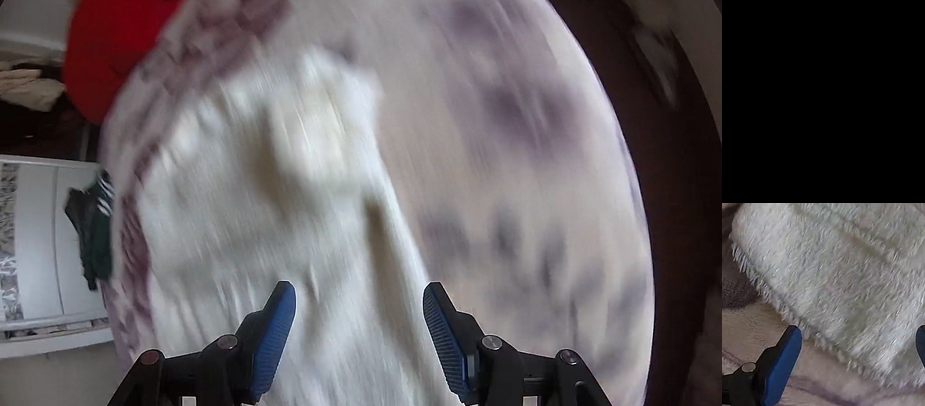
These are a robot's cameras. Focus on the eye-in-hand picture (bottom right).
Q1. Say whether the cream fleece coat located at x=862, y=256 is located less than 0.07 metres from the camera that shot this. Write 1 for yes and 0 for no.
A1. 0

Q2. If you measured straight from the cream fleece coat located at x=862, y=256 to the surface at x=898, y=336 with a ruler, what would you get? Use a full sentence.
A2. The Euclidean distance from the cream fleece coat located at x=862, y=256 to the surface at x=898, y=336 measures 0.087 metres.

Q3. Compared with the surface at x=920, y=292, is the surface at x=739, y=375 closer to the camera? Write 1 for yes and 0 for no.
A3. 1

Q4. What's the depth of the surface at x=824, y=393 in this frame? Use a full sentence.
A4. Relative to the camera, the surface at x=824, y=393 sits at a depth of 0.200 metres.

